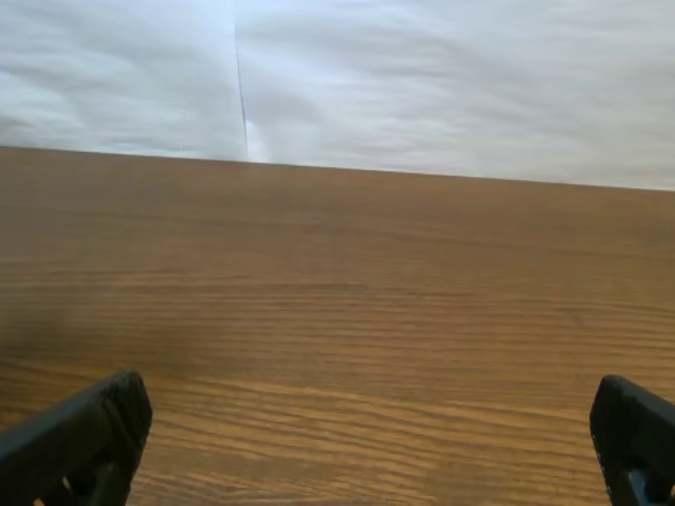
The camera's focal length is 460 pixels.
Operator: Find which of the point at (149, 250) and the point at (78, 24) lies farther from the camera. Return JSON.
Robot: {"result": "point at (78, 24)"}
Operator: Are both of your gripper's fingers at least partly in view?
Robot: Yes, both are
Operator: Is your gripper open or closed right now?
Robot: Open
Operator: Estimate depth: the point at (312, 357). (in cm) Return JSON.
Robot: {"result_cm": 34.1}
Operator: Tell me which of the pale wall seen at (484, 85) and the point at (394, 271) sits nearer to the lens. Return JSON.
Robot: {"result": "point at (394, 271)"}
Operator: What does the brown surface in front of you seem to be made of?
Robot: Wood
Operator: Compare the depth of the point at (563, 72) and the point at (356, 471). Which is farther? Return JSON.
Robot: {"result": "point at (563, 72)"}
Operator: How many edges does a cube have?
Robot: Twelve edges
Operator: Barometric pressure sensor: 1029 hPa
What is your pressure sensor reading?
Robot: My pressure sensor reads 1029 hPa.
